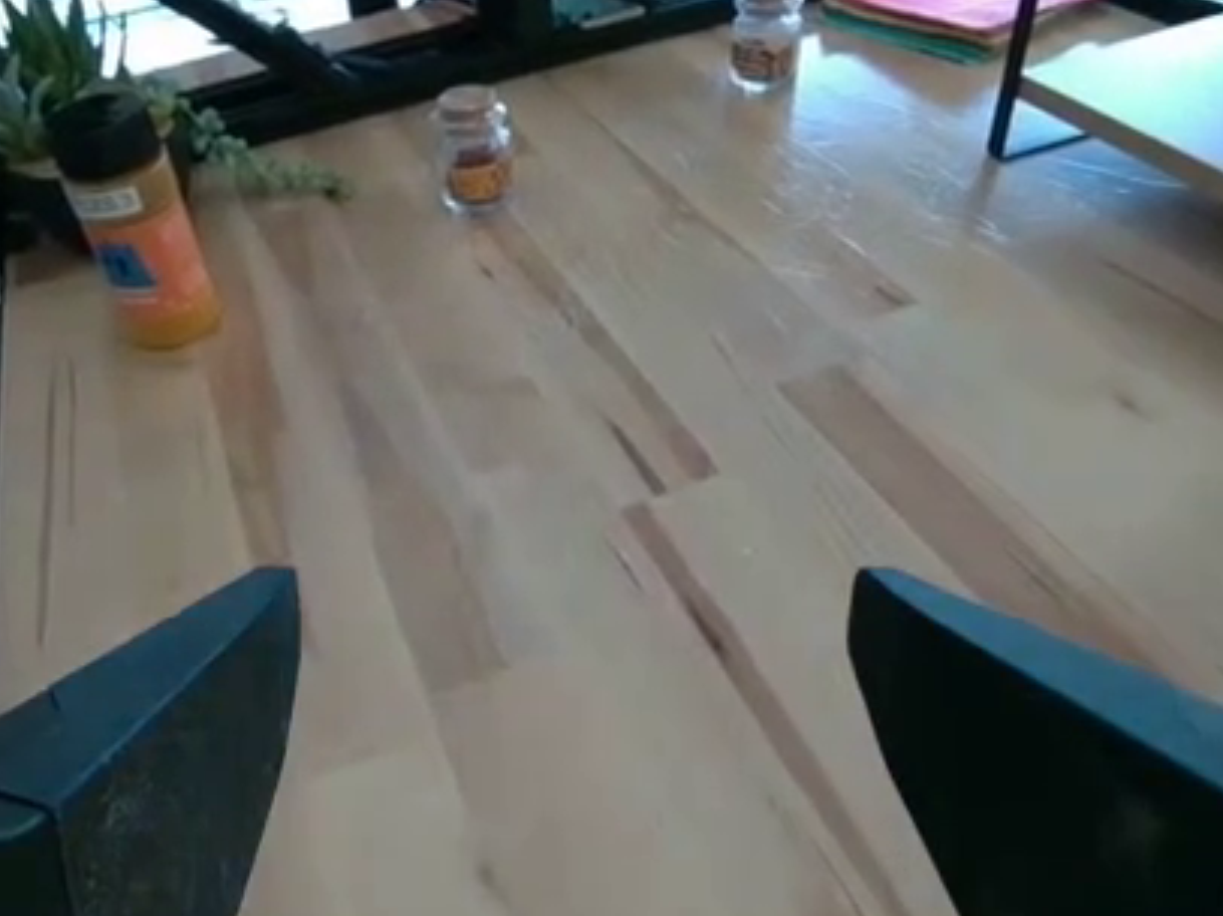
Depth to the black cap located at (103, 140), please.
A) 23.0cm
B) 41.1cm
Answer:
B
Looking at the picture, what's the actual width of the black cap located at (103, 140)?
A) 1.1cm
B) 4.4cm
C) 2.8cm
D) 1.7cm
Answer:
B
